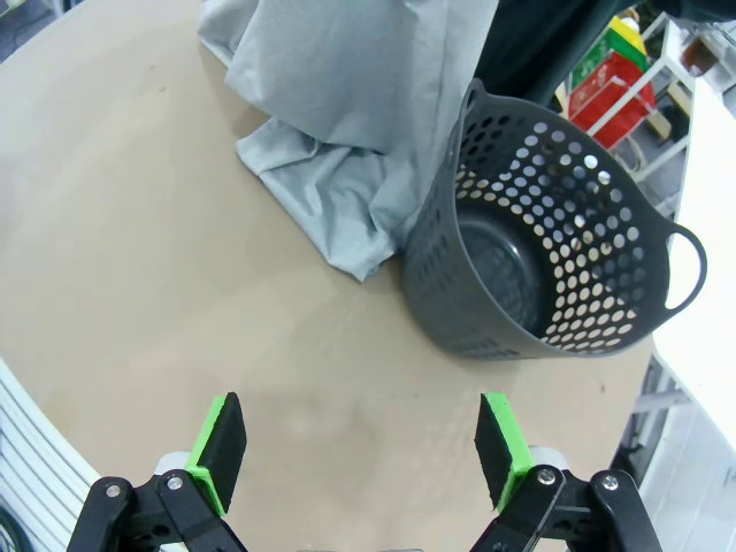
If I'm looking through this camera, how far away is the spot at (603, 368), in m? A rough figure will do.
Somewhere near 0.52 m.

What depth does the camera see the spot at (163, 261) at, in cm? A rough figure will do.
Somewhere near 43 cm.

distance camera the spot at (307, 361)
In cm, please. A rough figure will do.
Roughly 44 cm from the viewpoint.

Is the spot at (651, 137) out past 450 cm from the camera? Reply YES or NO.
NO.

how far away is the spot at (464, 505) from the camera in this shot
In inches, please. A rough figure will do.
Depth: 17 in.

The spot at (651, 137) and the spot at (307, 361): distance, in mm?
About 2819 mm apart.

